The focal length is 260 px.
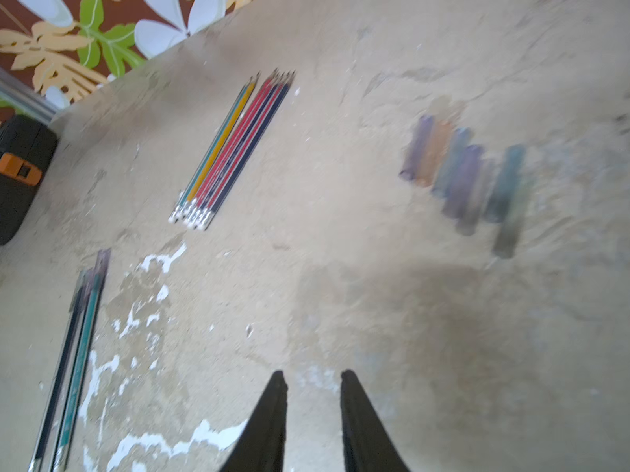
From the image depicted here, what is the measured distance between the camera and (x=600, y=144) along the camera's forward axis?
0.498 feet

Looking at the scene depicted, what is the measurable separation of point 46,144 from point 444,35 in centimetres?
71.5

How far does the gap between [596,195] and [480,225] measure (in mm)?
56

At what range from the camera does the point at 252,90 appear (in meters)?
0.31

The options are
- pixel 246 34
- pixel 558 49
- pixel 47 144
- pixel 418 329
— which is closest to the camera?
pixel 418 329

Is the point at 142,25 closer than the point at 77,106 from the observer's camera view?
Yes

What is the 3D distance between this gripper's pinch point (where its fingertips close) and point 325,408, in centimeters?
8.1

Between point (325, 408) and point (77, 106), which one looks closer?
point (325, 408)

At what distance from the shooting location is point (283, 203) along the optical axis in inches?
9.12

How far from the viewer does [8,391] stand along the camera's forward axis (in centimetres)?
30.2

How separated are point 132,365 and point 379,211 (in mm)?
251

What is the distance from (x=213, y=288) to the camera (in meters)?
0.23

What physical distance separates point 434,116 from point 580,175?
3.70 inches

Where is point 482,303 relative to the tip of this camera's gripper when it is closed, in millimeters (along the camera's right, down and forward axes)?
(93, -16, 52)

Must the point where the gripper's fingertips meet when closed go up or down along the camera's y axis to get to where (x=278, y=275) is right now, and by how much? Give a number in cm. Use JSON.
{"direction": "up", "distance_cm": 2.1}

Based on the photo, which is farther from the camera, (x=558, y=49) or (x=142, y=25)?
(x=142, y=25)

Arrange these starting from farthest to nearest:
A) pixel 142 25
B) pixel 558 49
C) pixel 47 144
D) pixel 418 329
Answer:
pixel 47 144 > pixel 142 25 > pixel 558 49 > pixel 418 329

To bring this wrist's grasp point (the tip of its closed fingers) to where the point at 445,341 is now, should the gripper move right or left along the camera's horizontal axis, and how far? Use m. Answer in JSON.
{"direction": "right", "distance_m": 0.073}

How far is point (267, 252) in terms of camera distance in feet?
0.72

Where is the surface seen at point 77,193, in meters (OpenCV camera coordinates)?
(-0.381, -0.064, 0.417)

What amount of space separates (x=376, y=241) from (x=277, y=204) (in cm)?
9.5

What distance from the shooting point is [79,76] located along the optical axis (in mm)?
590

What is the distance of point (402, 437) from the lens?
141mm

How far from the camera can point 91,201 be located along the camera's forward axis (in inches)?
15.23

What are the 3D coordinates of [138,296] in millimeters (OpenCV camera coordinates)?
(-181, 58, 268)

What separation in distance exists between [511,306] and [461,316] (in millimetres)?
25

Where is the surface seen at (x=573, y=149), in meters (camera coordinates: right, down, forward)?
(0.150, -0.047, 0.156)
